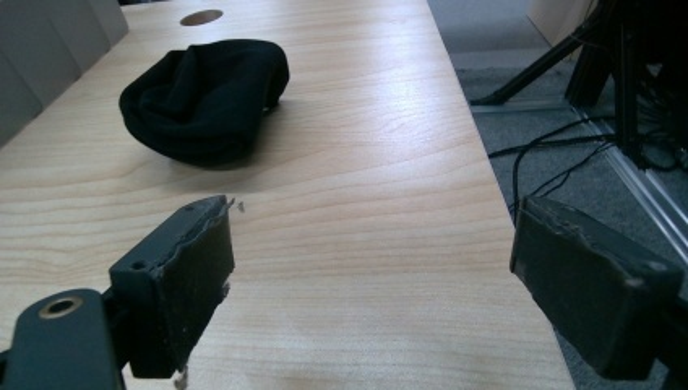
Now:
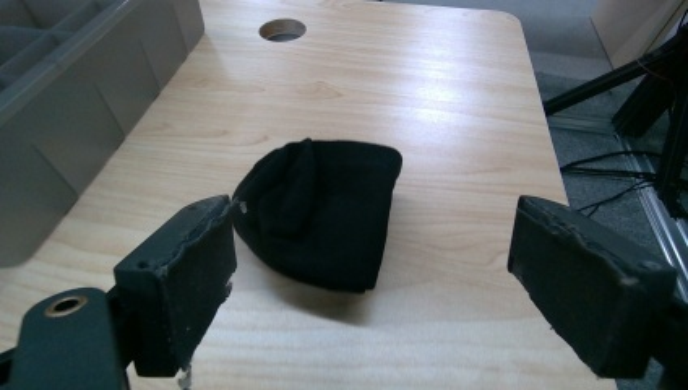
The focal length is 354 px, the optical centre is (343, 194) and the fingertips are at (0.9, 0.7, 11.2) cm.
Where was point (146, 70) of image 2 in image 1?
[62, 50]
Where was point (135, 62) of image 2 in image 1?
[46, 39]
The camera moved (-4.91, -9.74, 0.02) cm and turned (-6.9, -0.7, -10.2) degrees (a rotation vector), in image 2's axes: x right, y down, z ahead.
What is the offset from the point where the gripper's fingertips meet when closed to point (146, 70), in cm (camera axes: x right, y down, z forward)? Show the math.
Same point in image 1: (62, 50)
Lens distortion: small
With the camera's turn undone = (62, 50) rotated by (6.9, 0.7, 10.2) degrees = (86, -52)
Parallax in y = -52 − 70 = -122 px
Pixels from centre = -52 − 194 = -246 px
Depth = (focal length × move down − pixels from centre × move ahead) ÷ parallax = (354 × (-9.74) − (-246) × 0.02) ÷ (-122) = (-3447.96 − (-4.92)) ÷ (-122) = -3443.04 ÷ (-122) = 28.2 cm
Right of the camera ≈ -15.8 cm
Down from the camera ≈ -10.0 cm
Offset = (right, down, depth) − fingertips = (-15.8, -10.0, 28.2) − (0.9, 0.7, 11.2) = (-16.7, -10.7, 17.0) cm
Would closing now pinch that exact spot? no
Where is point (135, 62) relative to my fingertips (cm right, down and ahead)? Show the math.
Same point in image 1: (46, 39)
Lens distortion: small
With the camera's turn undone = (46, 39) rotated by (6.9, 0.7, 10.2) degrees = (70, -67)
Parallax in y = -67 − 62 = -129 px
Pixels from centre = -67 − 194 = -261 px
Depth = (focal length × move down − pixels from centre × move ahead) ÷ parallax = (354 × (-9.74) − (-261) × 0.02) ÷ (-129) = (-3447.96 − (-5.22)) ÷ (-129) = -3442.74 ÷ (-129) = 26.7 cm
Right of the camera ≈ -15.8 cm
Down from the camera ≈ -10.1 cm
Offset = (right, down, depth) − fingertips = (-15.8, -10.1, 26.7) − (0.9, 0.7, 11.2) = (-16.7, -10.8, 15.5) cm
Would closing now pinch that exact spot? no
